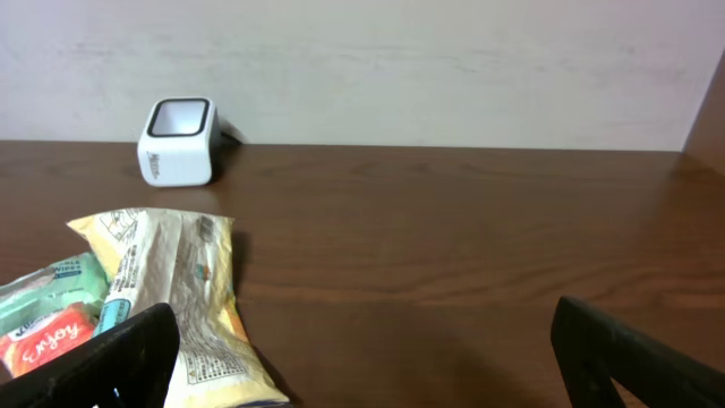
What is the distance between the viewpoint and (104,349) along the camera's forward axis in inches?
2.73

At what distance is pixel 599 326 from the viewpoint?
7.8 centimetres

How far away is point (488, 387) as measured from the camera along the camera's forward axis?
0.248 metres

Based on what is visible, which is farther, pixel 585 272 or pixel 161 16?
pixel 161 16

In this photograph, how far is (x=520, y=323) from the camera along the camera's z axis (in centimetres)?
29.4

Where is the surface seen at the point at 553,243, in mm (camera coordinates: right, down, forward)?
(202, 42, 381)

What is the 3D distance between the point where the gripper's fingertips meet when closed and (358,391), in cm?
17.7

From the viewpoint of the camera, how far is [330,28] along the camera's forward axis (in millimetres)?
508

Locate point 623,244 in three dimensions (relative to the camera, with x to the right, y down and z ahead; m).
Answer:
(0.276, 0.044, 0.380)

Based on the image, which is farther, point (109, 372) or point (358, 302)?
point (358, 302)

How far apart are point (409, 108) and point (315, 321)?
14.78 inches

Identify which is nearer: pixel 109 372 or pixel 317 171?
pixel 109 372

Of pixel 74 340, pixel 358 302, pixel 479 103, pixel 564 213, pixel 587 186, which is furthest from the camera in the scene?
pixel 479 103

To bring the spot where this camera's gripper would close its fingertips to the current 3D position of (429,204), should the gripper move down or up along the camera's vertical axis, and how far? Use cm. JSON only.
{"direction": "up", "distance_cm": 3.2}

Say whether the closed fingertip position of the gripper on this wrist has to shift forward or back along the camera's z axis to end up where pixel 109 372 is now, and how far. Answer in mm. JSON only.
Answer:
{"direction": "back", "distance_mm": 27}

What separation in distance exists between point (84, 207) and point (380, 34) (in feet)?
1.435

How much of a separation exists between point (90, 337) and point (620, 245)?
1.548 feet

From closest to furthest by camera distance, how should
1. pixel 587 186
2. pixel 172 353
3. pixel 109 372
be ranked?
pixel 109 372, pixel 172 353, pixel 587 186

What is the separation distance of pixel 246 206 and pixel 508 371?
0.322m

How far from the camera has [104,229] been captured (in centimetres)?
27.3

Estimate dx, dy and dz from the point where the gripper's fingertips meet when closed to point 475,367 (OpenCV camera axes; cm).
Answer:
(8.3, 8.3, 16.6)

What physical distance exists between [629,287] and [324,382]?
0.921 ft

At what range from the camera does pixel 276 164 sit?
1.757 ft

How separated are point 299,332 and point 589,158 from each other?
517 mm

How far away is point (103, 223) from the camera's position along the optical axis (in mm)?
275

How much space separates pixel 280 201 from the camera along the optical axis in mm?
453

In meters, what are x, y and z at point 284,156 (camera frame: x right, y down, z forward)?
(-0.113, -0.069, 0.558)
